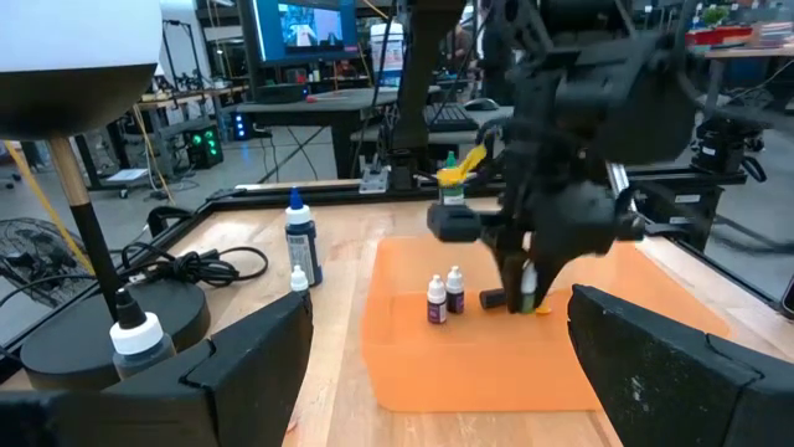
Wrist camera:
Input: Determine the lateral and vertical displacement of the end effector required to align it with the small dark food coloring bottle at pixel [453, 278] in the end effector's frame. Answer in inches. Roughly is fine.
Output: 2 inches to the right, 5 inches down
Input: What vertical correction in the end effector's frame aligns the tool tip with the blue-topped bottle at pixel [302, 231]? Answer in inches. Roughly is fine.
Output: 4 inches down
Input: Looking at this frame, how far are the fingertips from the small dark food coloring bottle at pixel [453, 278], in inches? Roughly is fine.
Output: about 12 inches
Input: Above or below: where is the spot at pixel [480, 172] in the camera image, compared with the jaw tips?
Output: above
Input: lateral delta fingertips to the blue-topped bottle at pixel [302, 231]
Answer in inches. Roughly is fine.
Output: 5 inches to the left
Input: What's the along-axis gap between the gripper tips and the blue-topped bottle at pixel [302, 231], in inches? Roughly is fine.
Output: about 13 inches
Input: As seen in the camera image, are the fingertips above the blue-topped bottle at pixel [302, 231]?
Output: no
